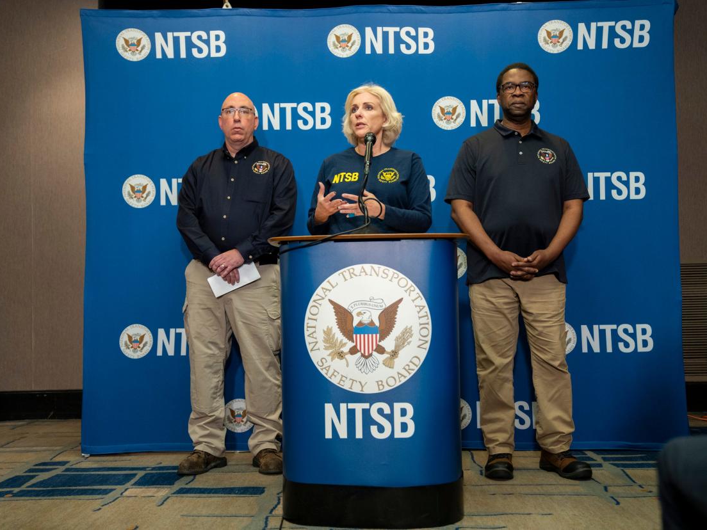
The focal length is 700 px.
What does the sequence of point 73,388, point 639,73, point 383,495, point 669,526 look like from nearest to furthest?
point 669,526, point 383,495, point 639,73, point 73,388

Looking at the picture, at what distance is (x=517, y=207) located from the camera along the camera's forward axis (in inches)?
124

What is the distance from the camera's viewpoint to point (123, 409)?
3650mm

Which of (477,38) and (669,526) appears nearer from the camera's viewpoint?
(669,526)

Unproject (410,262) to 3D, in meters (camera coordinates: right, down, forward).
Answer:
(0.19, -0.01, 2.30)

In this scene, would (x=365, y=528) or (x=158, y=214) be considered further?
(x=158, y=214)

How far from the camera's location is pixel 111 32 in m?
3.71

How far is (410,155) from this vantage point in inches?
125

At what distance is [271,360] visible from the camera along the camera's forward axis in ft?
11.1

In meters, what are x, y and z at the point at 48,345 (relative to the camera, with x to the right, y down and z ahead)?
(-2.03, 0.54, 4.68)

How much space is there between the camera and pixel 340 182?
3085 millimetres

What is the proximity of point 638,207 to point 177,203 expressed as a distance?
2.39 metres

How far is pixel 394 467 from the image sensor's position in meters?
2.26

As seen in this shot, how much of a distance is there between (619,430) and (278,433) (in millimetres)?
1709

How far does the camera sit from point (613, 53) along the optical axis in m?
3.61

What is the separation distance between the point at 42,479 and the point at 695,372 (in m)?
3.87

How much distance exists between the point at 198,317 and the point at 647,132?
245 centimetres

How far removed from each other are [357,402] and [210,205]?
4.96 ft

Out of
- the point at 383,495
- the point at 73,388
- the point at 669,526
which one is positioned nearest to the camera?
the point at 669,526

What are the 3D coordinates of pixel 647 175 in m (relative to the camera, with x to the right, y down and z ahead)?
(1.51, -0.46, 3.56)

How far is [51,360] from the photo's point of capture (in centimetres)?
468

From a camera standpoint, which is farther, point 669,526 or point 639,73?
point 639,73

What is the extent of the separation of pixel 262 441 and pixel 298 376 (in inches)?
42.5
